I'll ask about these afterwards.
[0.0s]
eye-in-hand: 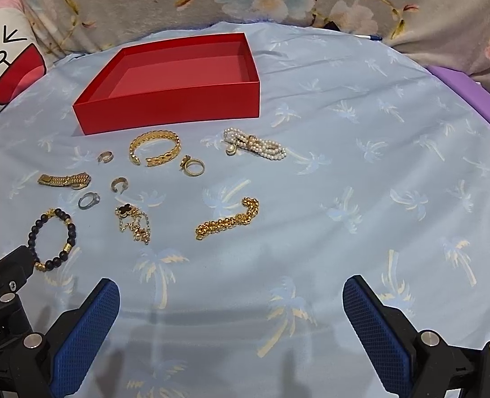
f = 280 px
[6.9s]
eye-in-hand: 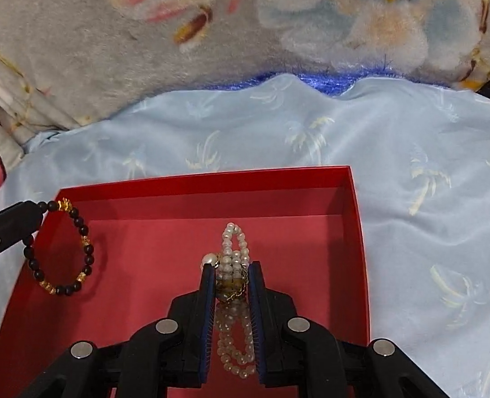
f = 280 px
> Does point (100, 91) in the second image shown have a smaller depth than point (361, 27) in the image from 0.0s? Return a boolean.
true
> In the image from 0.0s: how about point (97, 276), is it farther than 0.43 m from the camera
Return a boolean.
false
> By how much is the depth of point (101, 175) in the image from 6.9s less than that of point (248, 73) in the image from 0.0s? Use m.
0.161
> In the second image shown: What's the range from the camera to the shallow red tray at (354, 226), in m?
0.145
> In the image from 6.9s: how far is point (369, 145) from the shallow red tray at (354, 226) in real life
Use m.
0.080
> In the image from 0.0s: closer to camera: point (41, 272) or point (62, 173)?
point (41, 272)
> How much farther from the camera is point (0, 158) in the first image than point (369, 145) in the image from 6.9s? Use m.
0.117
